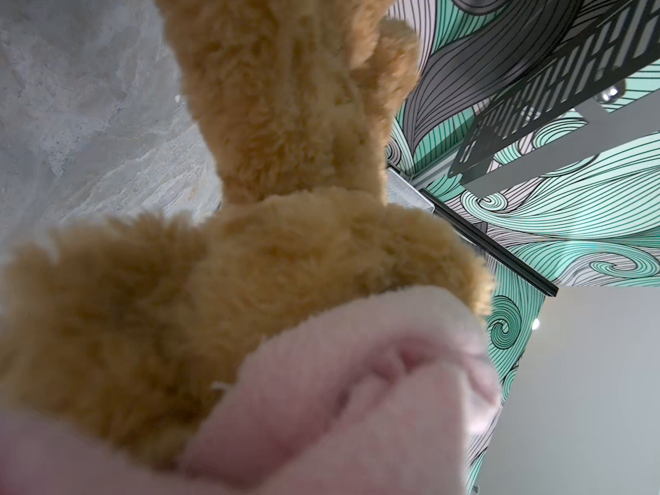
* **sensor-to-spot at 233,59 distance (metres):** 0.103
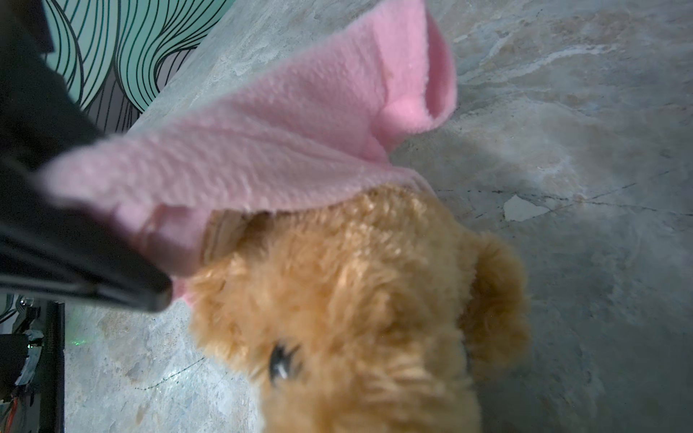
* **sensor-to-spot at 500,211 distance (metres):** 0.143
